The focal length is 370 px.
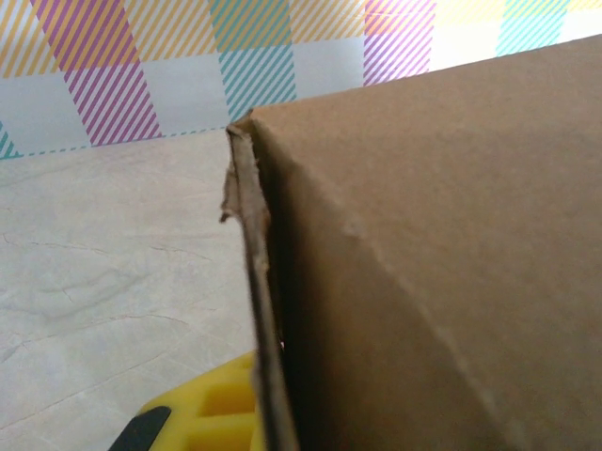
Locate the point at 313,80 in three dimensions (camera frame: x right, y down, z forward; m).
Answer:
(0.022, -0.182, 0.458)

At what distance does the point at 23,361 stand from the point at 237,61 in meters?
0.362

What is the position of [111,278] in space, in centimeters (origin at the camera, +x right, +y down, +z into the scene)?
(-12.5, 3.5, 25.0)

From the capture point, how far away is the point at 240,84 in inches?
17.56

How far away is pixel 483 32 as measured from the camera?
45.7 cm

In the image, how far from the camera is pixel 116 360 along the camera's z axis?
0.199 meters

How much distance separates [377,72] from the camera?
1.526 feet

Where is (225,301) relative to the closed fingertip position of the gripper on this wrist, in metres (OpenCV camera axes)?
(-0.044, 0.011, 0.134)

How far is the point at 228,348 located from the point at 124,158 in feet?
0.939

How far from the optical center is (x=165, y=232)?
28.7 centimetres

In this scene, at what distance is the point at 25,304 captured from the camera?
9.30 inches

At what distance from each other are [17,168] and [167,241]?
25.3 centimetres

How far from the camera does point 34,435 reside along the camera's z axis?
17.0cm

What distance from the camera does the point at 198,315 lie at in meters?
0.220

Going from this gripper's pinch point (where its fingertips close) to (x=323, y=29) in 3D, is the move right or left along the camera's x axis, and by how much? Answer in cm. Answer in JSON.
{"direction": "right", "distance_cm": 3.1}

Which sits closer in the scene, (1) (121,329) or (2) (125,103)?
(1) (121,329)

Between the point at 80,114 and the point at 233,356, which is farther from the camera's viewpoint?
the point at 80,114

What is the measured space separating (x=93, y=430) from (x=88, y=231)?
172 millimetres

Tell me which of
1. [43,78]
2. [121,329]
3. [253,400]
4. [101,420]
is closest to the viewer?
[253,400]

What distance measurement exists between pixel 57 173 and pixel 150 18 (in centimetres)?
19.2

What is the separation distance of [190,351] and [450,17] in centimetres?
46.9

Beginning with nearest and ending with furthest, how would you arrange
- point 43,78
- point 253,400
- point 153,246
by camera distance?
point 253,400 → point 153,246 → point 43,78

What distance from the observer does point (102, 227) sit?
0.298 m

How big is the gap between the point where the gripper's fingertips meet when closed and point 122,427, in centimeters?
12.6

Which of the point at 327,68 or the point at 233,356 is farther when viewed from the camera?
the point at 327,68

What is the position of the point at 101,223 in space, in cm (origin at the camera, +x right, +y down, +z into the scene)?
(-16.1, -0.3, 30.4)

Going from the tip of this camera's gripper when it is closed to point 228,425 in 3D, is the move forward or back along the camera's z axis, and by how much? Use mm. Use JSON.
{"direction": "back", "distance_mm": 34}
